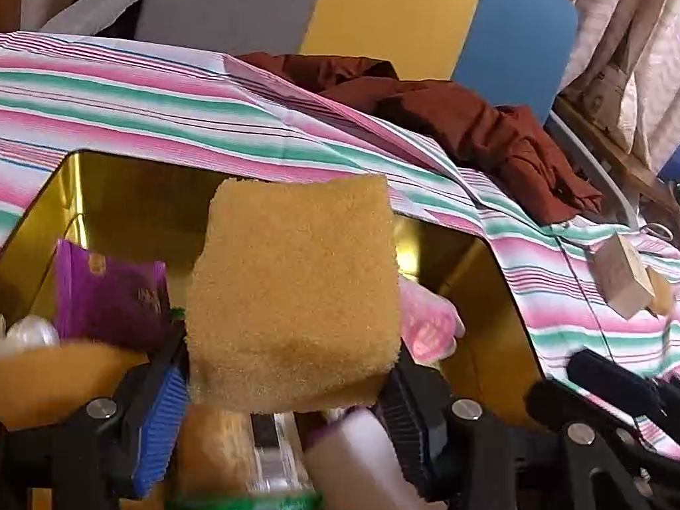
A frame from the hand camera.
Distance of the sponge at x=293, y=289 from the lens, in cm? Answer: 9.8 centimetres
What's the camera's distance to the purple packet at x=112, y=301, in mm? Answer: 171 millimetres
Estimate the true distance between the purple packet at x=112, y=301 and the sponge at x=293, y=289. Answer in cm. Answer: 10.9 centimetres
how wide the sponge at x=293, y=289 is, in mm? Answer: 52 millimetres
